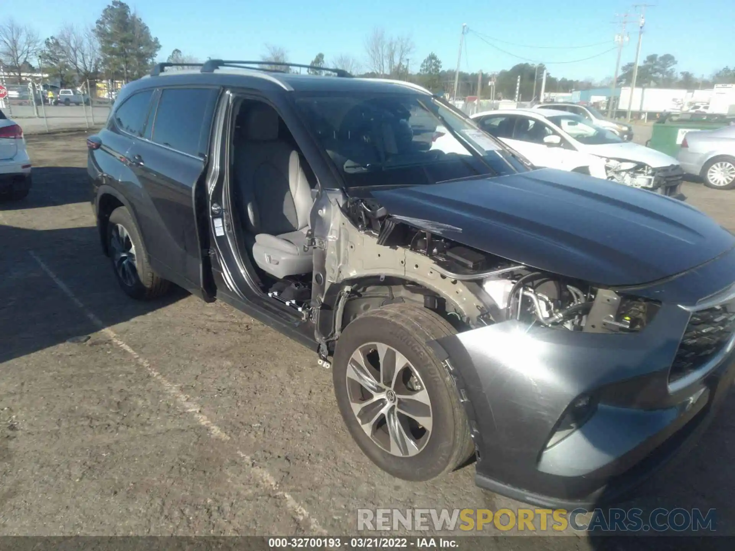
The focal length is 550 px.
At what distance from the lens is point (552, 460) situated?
6.88ft

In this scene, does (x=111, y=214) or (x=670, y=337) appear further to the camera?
(x=111, y=214)

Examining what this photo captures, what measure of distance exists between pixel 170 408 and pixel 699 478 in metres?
2.96

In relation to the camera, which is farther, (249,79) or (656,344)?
(249,79)

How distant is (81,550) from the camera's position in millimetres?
2303

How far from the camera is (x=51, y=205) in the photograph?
29.4 feet

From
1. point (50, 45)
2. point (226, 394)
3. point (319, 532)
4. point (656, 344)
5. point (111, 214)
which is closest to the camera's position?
point (656, 344)

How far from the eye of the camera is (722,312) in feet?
7.74

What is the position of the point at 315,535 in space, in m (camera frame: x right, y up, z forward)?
(-0.23, -1.15, 2.43)

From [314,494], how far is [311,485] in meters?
0.06

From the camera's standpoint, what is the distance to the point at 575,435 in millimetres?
2082

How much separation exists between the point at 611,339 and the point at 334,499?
1473 mm

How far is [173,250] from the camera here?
404 cm

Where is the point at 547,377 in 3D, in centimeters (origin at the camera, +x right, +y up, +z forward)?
(67, -38, 204)

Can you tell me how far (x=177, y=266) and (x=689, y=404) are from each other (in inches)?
131

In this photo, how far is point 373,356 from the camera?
277cm

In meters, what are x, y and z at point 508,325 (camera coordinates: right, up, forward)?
(0.56, -0.20, 2.18)

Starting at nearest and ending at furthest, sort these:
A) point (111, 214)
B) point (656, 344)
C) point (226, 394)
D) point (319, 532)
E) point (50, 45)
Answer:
point (656, 344)
point (319, 532)
point (226, 394)
point (111, 214)
point (50, 45)

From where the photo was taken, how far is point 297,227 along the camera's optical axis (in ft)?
13.8

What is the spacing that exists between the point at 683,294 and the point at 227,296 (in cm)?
276

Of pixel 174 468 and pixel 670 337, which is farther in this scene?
pixel 174 468

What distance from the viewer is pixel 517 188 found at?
315 centimetres

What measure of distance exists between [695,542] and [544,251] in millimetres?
1498
